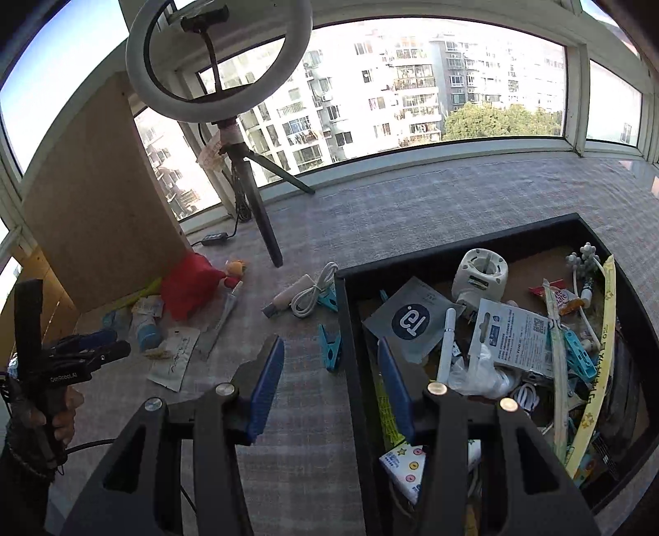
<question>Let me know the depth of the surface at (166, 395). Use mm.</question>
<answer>Approximately 249 mm.</answer>
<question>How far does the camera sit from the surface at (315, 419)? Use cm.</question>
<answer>Approximately 20.8 cm.</answer>
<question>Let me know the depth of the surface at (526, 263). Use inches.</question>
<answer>Approximately 9.8 in.</answer>
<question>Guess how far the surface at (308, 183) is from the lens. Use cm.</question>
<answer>Approximately 46.6 cm.</answer>
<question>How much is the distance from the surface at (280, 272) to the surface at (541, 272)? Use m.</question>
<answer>Approximately 0.349 m.</answer>
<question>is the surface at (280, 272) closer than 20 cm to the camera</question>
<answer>No.</answer>
